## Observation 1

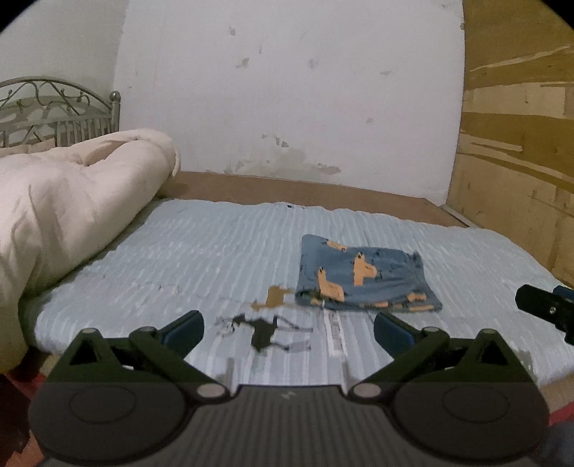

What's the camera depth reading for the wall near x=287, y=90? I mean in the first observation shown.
Seen from the camera, the wall near x=287, y=90 lies at a depth of 52.3 in.

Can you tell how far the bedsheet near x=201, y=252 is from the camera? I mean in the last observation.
The distance between the camera and the bedsheet near x=201, y=252 comes out to 19.2 in.

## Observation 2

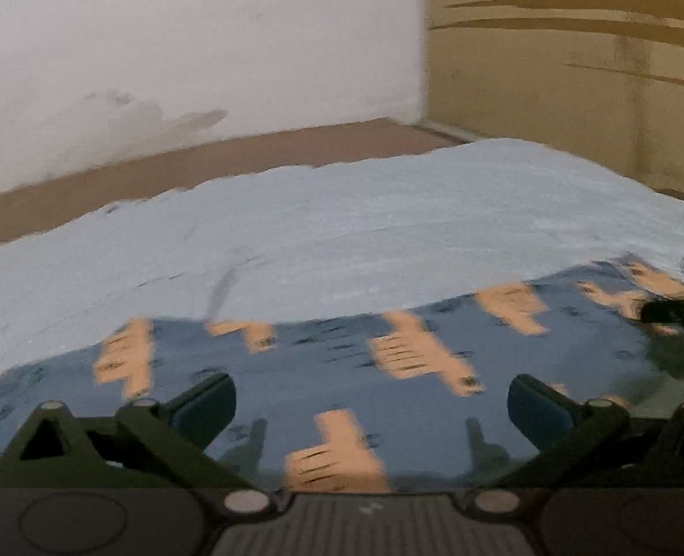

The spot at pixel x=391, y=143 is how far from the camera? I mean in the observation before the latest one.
The distance between the lens and the spot at pixel x=391, y=143 is 55.2 in.

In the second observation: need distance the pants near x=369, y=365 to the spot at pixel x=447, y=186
Going straight from the pants near x=369, y=365 to the spot at pixel x=447, y=186 covers 15.0 in.

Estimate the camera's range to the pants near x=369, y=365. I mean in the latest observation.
The picture puts the pants near x=369, y=365 at a depth of 10.5 in.

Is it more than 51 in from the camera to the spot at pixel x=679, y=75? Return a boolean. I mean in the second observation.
false

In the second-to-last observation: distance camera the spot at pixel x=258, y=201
The spot at pixel x=258, y=201 lies at roughly 41.0 in from the camera.

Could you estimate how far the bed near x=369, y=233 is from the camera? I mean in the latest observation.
Along the camera's viewing axis, the bed near x=369, y=233 is 17.8 in out.

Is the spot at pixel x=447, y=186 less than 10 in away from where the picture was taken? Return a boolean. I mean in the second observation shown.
false

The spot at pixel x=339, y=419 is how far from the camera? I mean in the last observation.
The depth of the spot at pixel x=339, y=419 is 8.9 in.

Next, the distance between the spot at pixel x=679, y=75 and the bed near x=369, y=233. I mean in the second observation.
The bed near x=369, y=233 lies at a distance from the spot at pixel x=679, y=75 of about 26.3 in.

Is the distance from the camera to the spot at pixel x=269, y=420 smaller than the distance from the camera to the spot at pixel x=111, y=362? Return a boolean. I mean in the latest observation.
true

